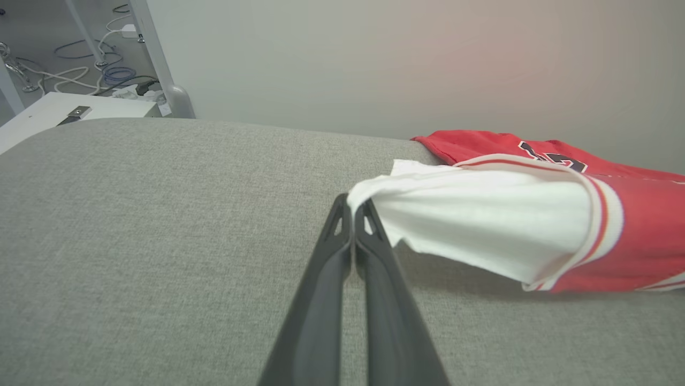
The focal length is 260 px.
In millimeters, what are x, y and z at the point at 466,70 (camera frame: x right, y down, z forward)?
(210, -190, 434)

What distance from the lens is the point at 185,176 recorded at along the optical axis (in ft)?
0.71

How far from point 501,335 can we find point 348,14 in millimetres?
427

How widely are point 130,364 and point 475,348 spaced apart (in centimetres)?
18.7

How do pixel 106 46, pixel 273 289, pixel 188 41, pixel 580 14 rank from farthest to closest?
pixel 106 46 > pixel 188 41 > pixel 580 14 > pixel 273 289

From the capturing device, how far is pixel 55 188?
0.637ft

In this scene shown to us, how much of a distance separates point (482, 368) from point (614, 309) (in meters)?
0.12

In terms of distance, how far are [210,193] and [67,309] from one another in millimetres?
105

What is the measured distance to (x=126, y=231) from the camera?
17.4 cm

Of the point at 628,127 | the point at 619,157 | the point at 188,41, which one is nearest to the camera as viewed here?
the point at 188,41

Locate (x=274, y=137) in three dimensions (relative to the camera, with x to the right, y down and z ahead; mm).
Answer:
(-70, -49, 277)

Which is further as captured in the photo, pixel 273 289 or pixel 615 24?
pixel 615 24

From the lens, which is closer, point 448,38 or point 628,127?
point 448,38

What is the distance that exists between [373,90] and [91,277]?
44.5 centimetres

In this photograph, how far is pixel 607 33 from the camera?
14.60 inches

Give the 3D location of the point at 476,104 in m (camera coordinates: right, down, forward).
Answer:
(0.247, -0.146, 0.476)

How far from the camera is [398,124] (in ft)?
1.70

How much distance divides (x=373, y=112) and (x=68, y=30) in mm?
1607

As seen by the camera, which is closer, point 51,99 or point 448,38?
point 448,38

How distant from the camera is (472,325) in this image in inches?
6.29

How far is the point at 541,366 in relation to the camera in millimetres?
148

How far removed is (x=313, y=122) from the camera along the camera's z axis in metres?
0.53

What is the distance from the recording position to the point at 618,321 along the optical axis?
0.565ft
